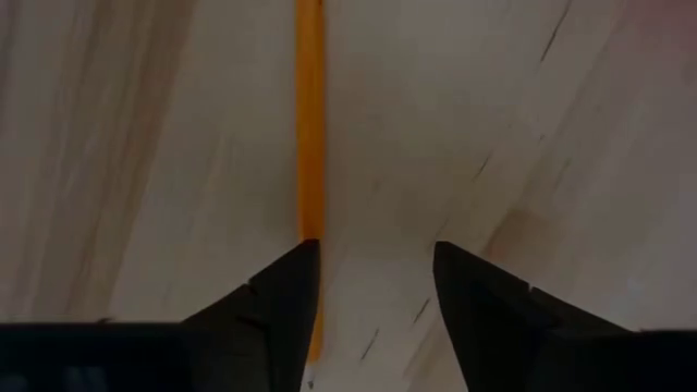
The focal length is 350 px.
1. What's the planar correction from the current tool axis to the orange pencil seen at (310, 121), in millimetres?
Left 22 millimetres and up 42 millimetres.
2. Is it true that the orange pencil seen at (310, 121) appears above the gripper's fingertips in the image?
Yes.
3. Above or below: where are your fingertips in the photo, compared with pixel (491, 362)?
Above.
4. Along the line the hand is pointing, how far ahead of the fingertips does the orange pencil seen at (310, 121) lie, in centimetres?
Approx. 0.6 centimetres.
